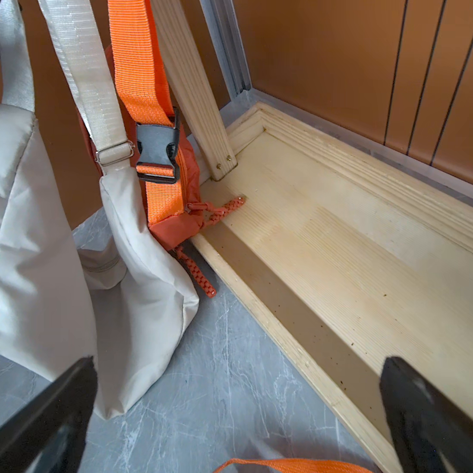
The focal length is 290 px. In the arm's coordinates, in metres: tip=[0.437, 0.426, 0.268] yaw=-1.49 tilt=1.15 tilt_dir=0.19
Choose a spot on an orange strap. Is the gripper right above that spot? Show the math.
Orange strap: at (143, 89)
Spot straight below the gripper: (304, 428)
Gap right in the image ≈ -0.077 m
Gap up in the image ≈ 0.187 m
Image right, in the arm's axes = (cos(yaw), sin(yaw)) = (cos(-1.49), sin(-1.49)) = (0.081, -0.997)
Image up, in the arm's axes = (-sin(yaw), cos(yaw)) = (0.997, 0.081)
Move = gap right * image right + gap up * image up = -0.077 * (0.081, -0.997) + 0.187 * (0.997, 0.081) = (0.180, 0.092) m
New position = tip + move = (0.437, 0.426) + (0.180, 0.092) = (0.617, 0.518) m
Length of the move = sqrt(0.180^2 + 0.092^2) = 0.202 m
Lined up (within 0.02 m)? 0.202 >= 0.02, so no
